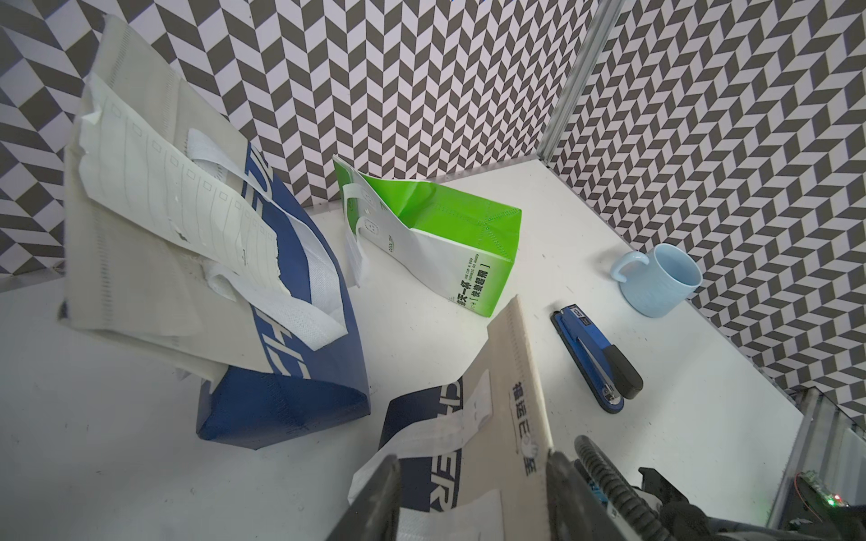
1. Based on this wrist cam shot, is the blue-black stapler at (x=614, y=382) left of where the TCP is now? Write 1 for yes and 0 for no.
0
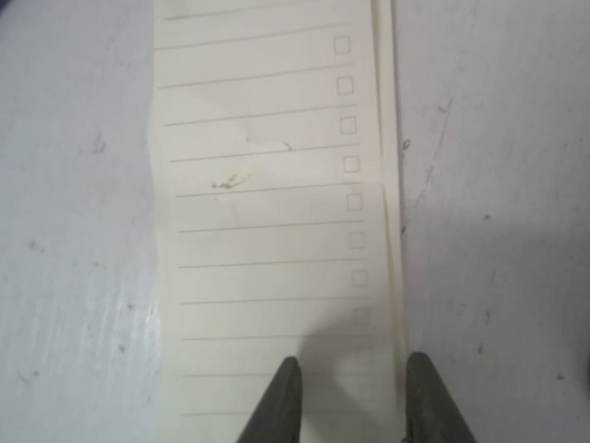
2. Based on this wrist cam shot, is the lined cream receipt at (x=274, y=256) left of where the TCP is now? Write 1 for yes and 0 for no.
1
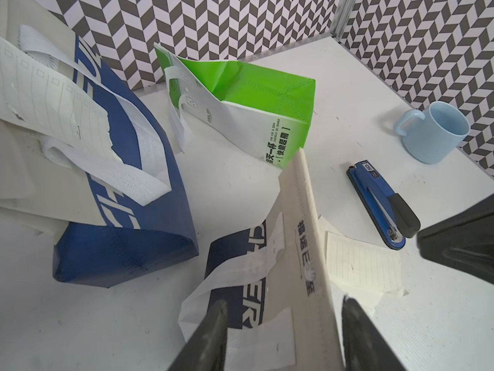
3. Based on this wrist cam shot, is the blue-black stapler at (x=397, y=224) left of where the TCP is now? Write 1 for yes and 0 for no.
0
